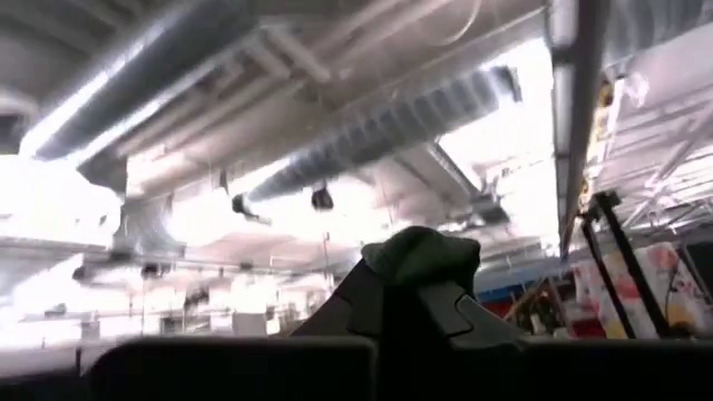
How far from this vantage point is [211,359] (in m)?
0.04

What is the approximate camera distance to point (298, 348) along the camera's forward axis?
36mm

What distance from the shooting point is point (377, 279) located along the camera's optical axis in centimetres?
8.2

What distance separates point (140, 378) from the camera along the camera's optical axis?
0.04 m

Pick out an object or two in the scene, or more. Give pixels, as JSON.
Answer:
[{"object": "dark green garment", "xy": [421, 255]}]

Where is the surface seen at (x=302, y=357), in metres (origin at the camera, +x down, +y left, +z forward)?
(0.015, 0.006, 0.035)

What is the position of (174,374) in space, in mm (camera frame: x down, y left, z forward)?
(17, 18, 35)

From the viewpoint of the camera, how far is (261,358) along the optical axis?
1.36 inches

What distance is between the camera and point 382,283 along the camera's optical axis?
8.0 centimetres

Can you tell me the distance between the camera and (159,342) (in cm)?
3.5

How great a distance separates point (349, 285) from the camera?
77mm
